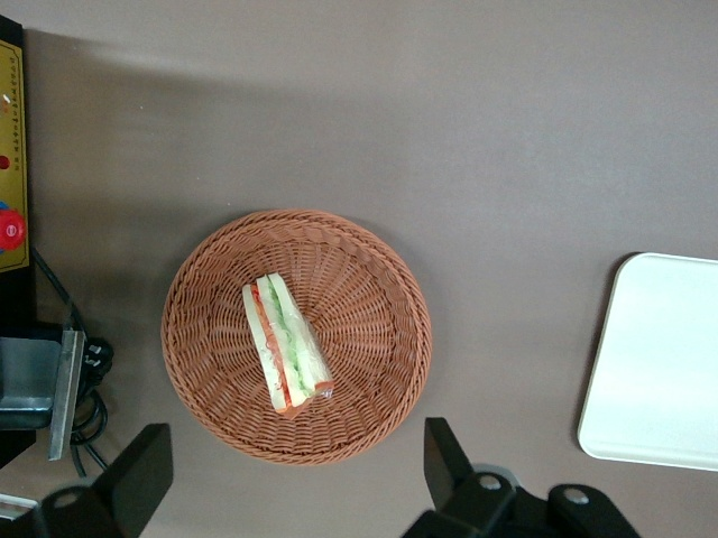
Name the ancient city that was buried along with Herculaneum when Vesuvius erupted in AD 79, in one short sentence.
The city was Pompeii.
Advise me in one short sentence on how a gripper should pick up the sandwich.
Grip it gently across its sides so the soft bread isn't crushed and the filling stays in.
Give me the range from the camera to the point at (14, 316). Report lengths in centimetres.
48.3 centimeters.
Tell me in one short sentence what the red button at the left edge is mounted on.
The red button is on a yellow panel.
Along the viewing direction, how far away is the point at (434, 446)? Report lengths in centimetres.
12.9 centimeters.
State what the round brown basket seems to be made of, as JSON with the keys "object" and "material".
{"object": "basket", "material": "woven wicker"}
